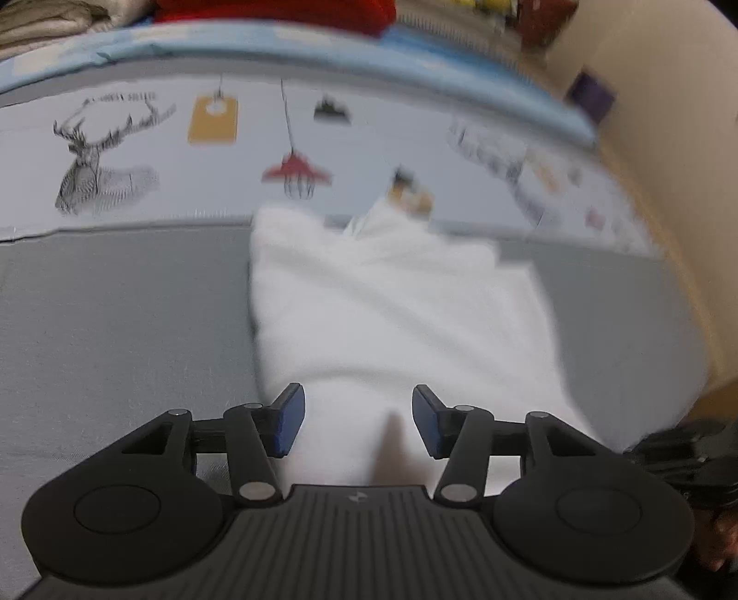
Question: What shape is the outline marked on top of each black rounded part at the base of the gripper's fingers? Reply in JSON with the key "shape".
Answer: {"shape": "oval"}

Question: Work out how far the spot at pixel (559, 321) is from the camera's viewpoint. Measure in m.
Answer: 0.368m

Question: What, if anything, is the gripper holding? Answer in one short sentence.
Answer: The gripper's fingers are open and do not appear to be holding anything.

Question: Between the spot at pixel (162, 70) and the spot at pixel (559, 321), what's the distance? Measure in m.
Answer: 0.678m

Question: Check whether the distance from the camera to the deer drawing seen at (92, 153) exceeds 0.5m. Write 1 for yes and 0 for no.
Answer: 0

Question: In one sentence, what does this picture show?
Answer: A two-fingered black gripper is poised over a white piece of cloth lying on a grey surface, with a patterned strip of deer and hanging ornaments behind it.

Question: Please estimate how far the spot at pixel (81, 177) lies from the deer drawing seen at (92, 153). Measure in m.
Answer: 0.043m

